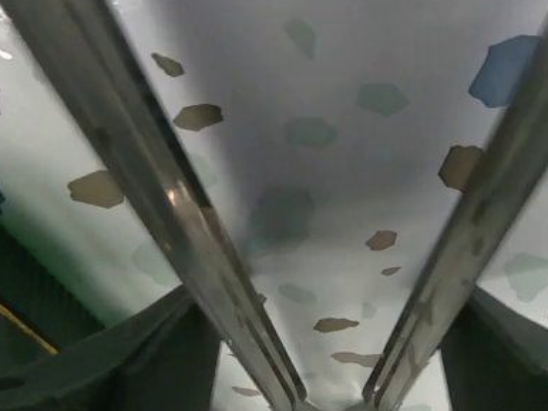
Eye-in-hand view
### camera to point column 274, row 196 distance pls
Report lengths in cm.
12.9 centimetres

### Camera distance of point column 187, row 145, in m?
0.121 metres

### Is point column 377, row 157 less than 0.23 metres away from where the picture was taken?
Yes

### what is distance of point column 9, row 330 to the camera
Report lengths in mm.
129 millimetres

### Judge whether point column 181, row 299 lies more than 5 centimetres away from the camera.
Yes

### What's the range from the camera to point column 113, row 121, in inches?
3.8 inches

